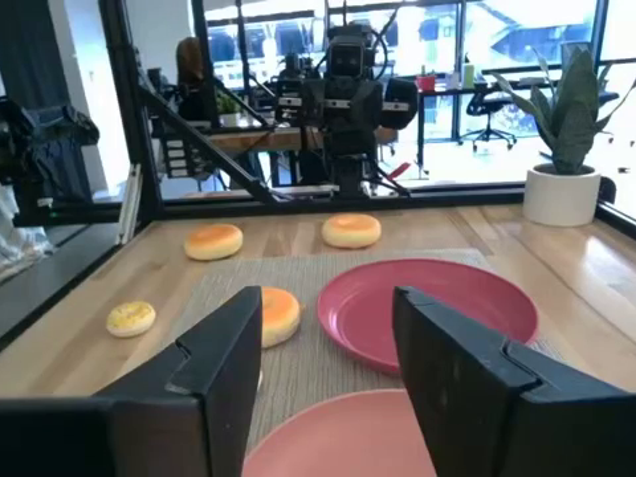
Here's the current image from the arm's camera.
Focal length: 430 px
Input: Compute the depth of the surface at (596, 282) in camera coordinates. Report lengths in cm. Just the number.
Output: 47.6
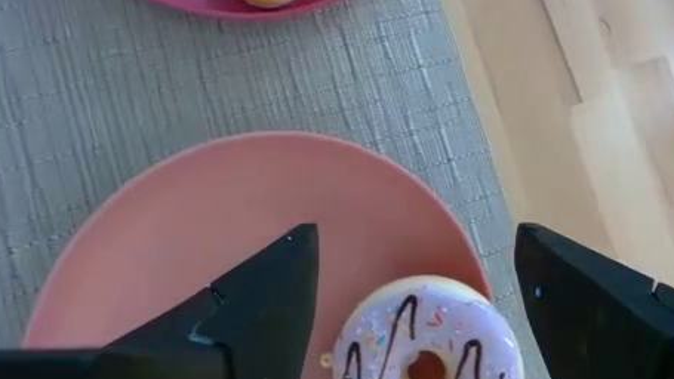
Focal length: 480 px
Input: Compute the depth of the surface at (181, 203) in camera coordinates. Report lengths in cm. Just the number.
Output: 22.1
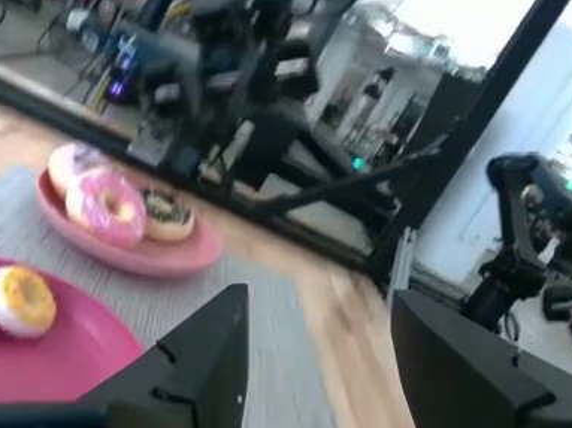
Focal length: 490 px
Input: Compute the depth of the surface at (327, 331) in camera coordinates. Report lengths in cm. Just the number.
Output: 50.9
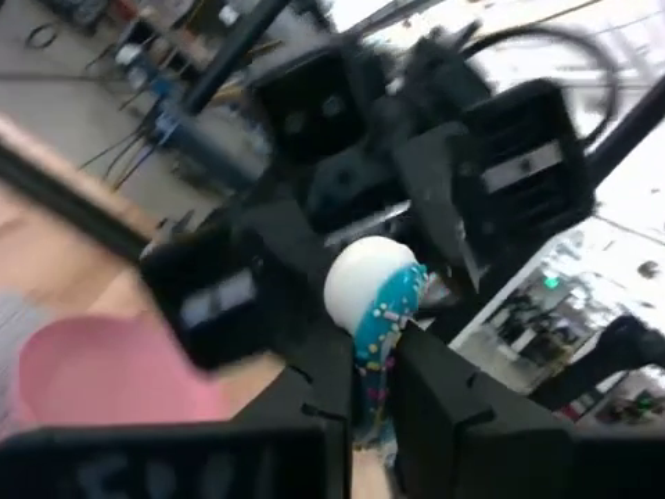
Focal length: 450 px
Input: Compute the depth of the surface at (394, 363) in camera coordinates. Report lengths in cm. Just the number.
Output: 9.4
